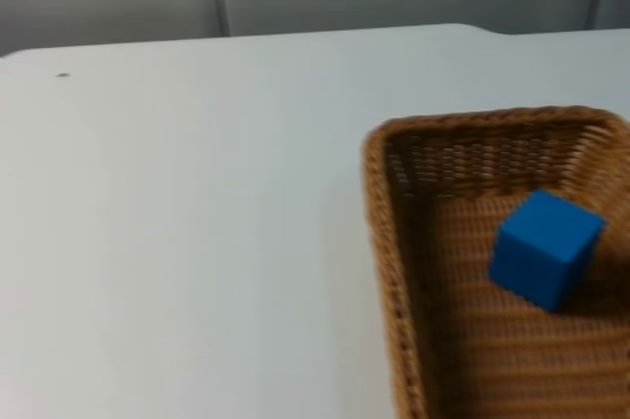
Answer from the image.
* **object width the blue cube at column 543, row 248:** 6.6 cm.
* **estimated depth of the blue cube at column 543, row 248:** 45.8 cm.
